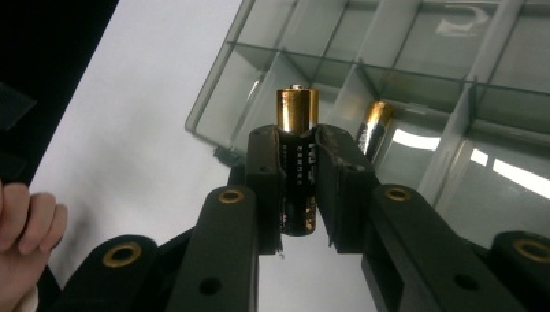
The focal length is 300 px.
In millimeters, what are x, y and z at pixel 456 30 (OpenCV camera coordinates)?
(98, -67, 159)

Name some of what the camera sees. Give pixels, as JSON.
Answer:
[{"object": "gold-and-black battery", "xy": [297, 107]}]

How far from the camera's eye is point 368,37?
140mm

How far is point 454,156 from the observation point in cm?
14.4

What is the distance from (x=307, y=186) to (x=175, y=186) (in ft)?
0.57

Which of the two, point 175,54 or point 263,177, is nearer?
point 263,177

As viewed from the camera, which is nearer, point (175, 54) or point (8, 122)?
point (8, 122)

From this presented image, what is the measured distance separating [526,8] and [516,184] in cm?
8.6

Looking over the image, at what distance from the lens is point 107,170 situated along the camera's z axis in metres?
0.31

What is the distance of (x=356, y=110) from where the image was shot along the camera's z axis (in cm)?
15.5

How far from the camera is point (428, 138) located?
15.3 cm

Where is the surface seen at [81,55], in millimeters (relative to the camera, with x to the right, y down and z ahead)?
(-300, -156, 457)

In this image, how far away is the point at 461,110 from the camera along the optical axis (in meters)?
0.12

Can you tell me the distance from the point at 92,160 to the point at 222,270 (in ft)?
1.14

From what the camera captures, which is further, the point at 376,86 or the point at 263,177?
the point at 376,86

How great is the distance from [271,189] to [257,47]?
0.13m

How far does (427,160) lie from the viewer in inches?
5.92

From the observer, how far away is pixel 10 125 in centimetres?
23.4
